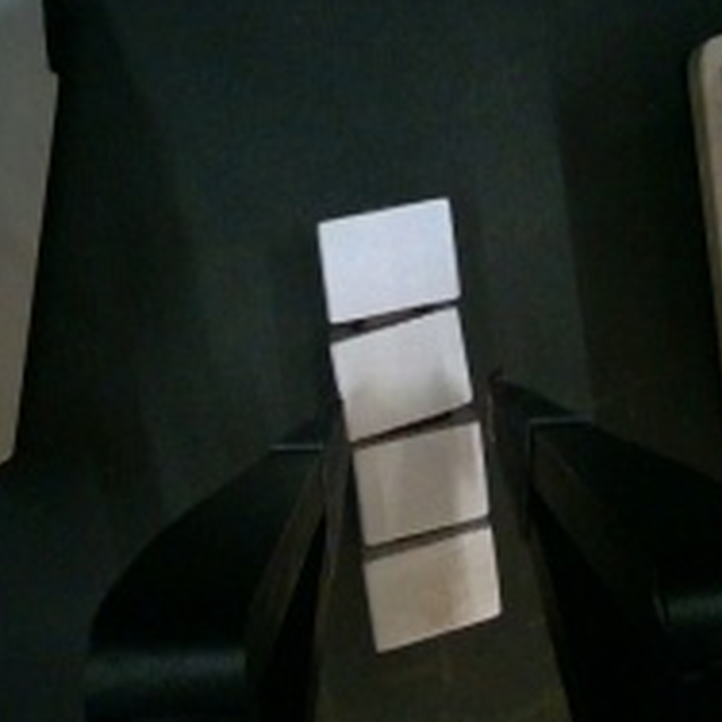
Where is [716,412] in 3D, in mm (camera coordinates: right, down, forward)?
(129, 14, 210)

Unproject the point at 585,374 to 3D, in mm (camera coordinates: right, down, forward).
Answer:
(80, 4, 208)

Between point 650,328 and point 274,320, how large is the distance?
13.2 centimetres

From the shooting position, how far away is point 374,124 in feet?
0.649

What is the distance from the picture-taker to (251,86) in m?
0.197

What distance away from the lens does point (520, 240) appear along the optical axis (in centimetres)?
20.3

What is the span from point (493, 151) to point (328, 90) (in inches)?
2.25

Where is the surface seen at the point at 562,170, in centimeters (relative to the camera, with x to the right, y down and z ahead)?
(6.9, -4.9, 20.0)

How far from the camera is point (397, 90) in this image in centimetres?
19.7

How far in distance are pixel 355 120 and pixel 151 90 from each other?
0.066 meters

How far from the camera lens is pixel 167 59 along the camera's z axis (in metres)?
0.196

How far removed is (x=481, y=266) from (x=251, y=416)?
0.088m

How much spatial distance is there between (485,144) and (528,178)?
0.056ft

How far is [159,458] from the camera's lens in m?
0.211

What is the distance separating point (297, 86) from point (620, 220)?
11.6 centimetres

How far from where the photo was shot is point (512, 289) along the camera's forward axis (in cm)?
20.6

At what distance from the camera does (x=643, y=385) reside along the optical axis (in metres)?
0.208

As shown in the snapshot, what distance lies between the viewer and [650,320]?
0.206 meters
